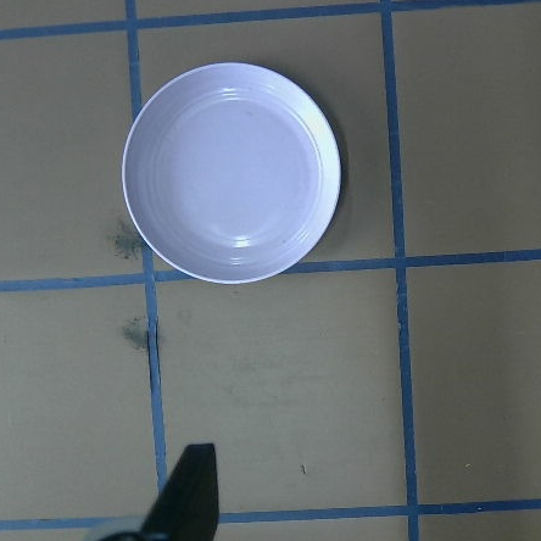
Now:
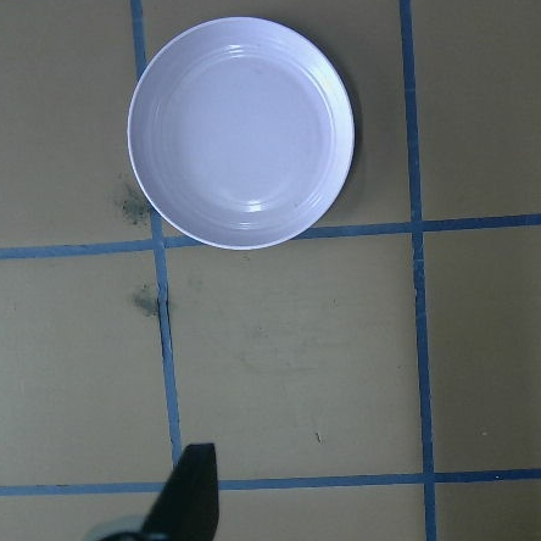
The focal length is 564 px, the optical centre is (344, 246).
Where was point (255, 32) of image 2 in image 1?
[247, 77]
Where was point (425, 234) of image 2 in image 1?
[408, 269]
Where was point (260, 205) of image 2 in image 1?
[249, 240]
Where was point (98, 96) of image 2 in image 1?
[94, 135]
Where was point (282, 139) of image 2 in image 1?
[271, 178]
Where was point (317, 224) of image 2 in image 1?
[304, 260]
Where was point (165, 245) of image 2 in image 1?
[155, 279]
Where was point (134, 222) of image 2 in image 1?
[126, 256]
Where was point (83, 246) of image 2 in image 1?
[75, 280]
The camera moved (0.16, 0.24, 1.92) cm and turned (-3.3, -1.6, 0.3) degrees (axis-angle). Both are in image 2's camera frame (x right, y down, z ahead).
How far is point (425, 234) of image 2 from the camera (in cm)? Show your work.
Same point in image 1: (408, 269)
Lens distortion: small
With the camera's turn undone = (408, 269) rotated by (3.3, 1.6, -0.3) degrees = (424, 236)
Disparity in y = 236 - 234 = 2 px, too small to triangulate
Estimated depth: about 51.2 cm
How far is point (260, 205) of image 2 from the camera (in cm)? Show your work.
Same point in image 1: (249, 240)
Lens distortion: small
With the camera's turn undone = (249, 240) rotated by (3.3, 1.6, -0.3) degrees = (265, 208)
Disparity in x = 265 - 260 = 5 px, too small to triangulate
Estimated depth: about 51.4 cm
